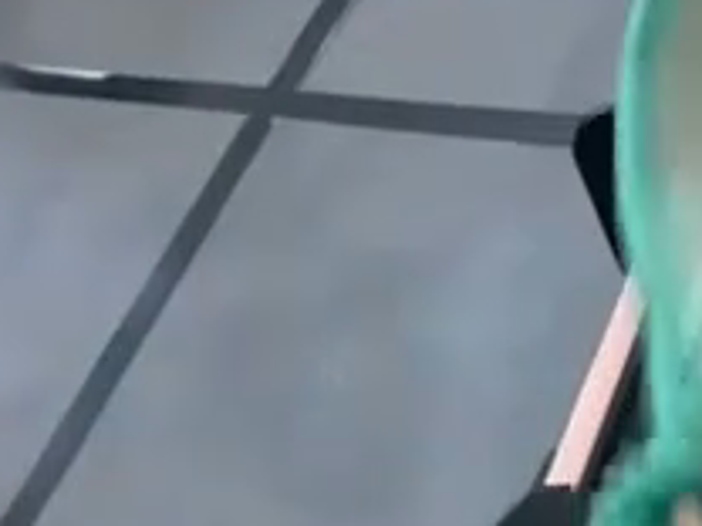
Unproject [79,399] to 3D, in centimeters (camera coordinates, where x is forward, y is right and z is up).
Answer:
(198.2, -45.0, -23.8)

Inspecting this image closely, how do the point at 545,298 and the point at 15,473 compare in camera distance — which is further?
the point at 15,473

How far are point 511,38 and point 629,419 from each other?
5.373 ft

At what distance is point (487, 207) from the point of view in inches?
71.91

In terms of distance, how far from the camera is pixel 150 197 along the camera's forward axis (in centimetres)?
221.5

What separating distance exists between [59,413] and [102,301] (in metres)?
0.23

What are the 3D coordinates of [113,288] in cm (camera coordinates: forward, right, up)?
(210.7, -41.5, -5.1)

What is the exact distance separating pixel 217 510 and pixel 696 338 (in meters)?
1.67

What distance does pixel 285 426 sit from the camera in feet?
5.75

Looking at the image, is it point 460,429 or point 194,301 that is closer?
point 460,429

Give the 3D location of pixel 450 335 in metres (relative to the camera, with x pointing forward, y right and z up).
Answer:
(1.707, 0.158, -0.114)

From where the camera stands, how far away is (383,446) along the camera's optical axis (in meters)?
1.65

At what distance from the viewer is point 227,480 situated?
68.59 inches

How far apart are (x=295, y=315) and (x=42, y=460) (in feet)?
1.59

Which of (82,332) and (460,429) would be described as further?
(82,332)

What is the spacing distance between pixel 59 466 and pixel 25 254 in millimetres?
521

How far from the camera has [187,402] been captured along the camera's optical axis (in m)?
1.87

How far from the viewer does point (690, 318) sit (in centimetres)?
11.1

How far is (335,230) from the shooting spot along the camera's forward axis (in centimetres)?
195.0

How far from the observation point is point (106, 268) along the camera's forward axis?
214.4 centimetres

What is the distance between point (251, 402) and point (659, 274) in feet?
5.64
